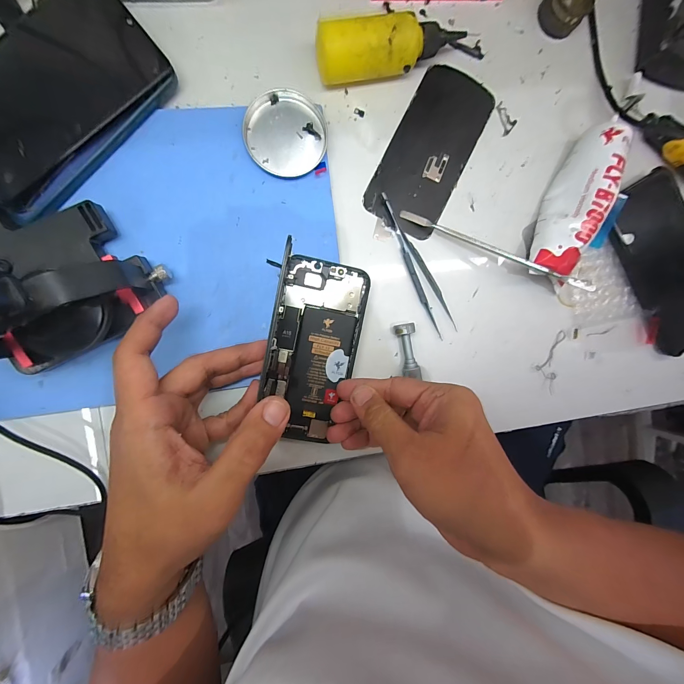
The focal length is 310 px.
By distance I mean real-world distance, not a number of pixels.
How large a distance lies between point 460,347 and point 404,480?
0.145 m

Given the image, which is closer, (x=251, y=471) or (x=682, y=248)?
(x=251, y=471)

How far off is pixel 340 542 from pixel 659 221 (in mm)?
413

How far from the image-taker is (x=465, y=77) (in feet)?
0.894

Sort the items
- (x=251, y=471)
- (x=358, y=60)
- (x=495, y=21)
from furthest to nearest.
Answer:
(x=495, y=21) → (x=358, y=60) → (x=251, y=471)

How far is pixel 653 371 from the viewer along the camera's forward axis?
0.305 metres

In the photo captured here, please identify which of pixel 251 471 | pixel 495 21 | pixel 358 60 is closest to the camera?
pixel 251 471

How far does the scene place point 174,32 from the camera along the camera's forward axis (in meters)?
0.247

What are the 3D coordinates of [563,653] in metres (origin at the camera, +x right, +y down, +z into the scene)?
(0.123, 0.174, 0.172)

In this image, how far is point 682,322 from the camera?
29.4cm

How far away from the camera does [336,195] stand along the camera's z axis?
264 mm

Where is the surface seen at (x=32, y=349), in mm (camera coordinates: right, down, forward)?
(-204, 5, 202)

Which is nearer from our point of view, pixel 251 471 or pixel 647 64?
pixel 251 471

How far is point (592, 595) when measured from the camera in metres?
0.178

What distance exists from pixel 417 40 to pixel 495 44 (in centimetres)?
9.4

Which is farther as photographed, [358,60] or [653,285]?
[653,285]

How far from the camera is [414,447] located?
182 millimetres

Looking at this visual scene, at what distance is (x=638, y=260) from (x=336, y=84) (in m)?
0.312

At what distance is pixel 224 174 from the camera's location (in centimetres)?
24.6

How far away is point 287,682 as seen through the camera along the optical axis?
0.566ft

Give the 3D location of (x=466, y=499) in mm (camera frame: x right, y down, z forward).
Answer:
(68, 86, 168)

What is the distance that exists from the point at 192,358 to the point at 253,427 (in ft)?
0.265
